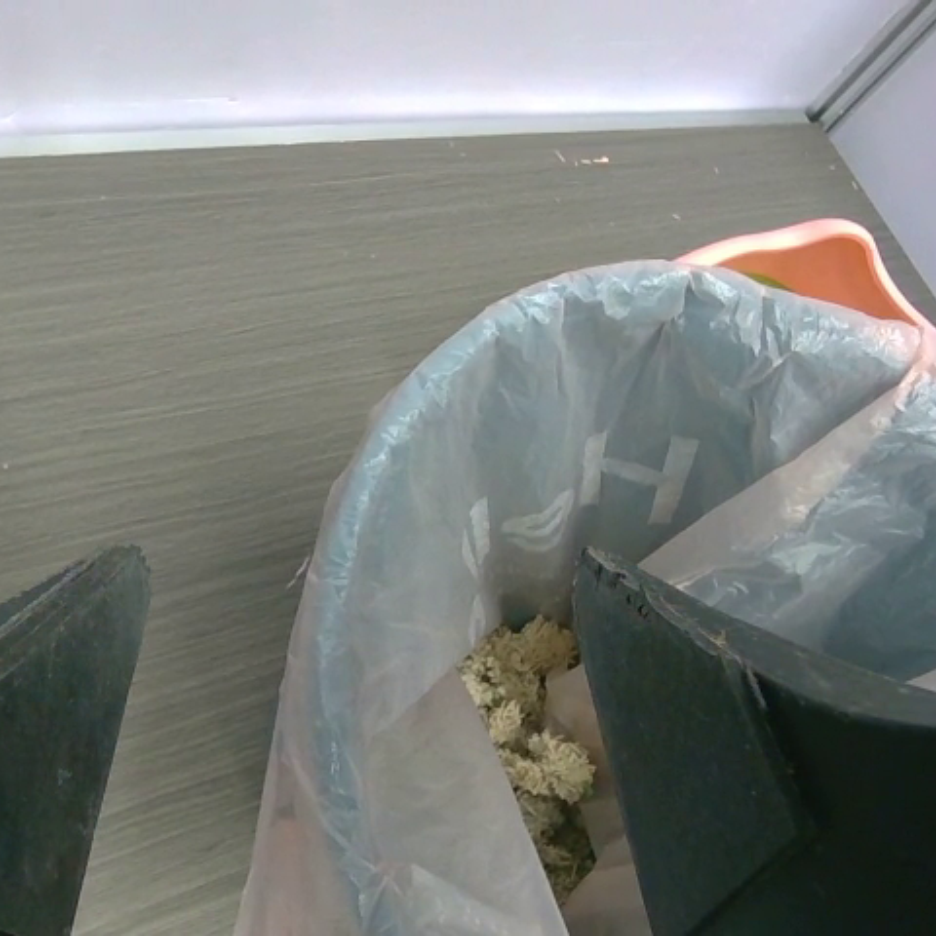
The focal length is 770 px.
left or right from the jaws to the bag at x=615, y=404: right
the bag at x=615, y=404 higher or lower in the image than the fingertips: higher
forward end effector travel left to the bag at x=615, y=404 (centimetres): 9.5
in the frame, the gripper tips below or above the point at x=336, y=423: below
